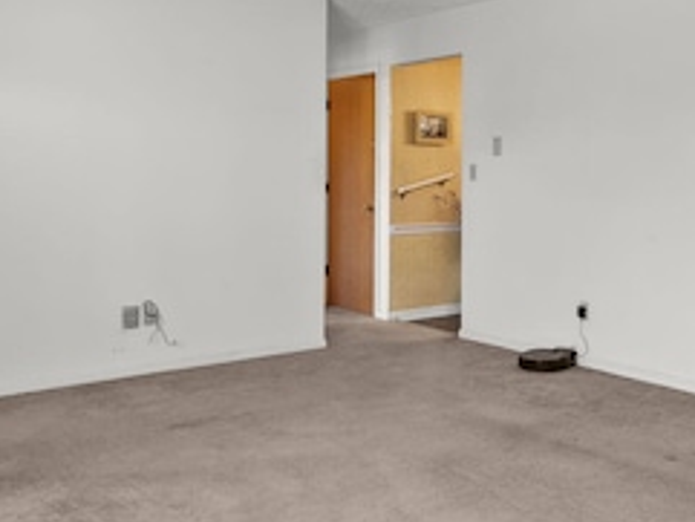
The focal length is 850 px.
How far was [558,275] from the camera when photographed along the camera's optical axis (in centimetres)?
553

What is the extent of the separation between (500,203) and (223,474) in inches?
119

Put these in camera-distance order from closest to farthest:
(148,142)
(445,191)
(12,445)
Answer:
(12,445) → (148,142) → (445,191)

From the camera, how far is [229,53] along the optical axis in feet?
18.4

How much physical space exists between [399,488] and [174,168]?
2.82 meters

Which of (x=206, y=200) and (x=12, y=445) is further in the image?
(x=206, y=200)

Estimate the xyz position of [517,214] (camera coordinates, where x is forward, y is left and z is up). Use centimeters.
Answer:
(581, -120, 33)

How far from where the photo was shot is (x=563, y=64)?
5.33 meters

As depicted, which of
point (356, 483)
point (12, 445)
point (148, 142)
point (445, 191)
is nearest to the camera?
point (356, 483)

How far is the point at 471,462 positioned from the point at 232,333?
2480 mm

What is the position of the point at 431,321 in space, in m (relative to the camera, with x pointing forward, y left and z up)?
(7.20, -0.74, -0.49)

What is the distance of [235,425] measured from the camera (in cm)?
438

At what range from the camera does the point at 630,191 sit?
495 centimetres

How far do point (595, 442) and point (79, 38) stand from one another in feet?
11.9

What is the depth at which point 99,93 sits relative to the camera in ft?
17.0

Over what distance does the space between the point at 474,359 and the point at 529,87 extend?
6.11 feet

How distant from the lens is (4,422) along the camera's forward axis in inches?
180

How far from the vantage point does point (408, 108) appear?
734cm

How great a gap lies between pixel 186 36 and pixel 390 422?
2756 mm

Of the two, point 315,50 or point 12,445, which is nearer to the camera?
point 12,445

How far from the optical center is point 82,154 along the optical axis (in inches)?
204

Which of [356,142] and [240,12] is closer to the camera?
[240,12]

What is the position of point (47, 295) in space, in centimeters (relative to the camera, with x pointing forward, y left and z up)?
(517, 164, -17)
